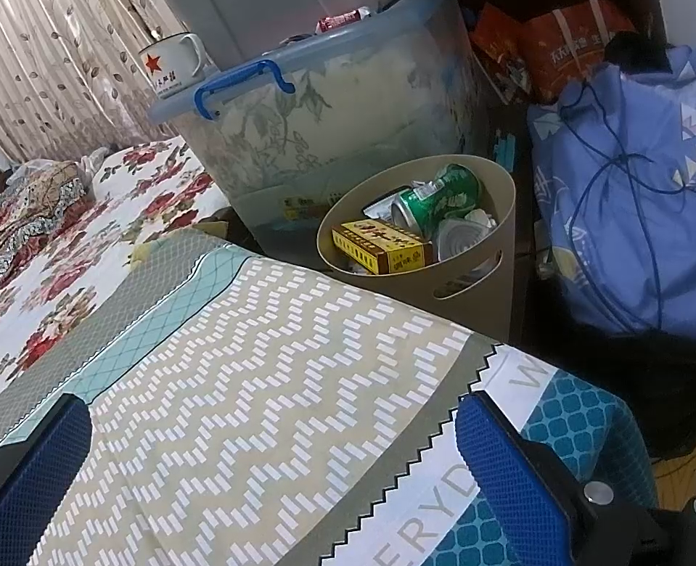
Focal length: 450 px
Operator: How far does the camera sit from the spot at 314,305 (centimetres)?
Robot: 37.6
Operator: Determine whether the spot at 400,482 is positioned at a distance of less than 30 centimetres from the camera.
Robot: Yes.
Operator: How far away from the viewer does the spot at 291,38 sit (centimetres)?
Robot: 53.6
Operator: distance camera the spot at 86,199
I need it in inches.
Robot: 57.3
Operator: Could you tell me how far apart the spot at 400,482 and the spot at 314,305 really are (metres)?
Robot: 0.183
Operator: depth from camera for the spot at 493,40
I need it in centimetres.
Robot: 104.0
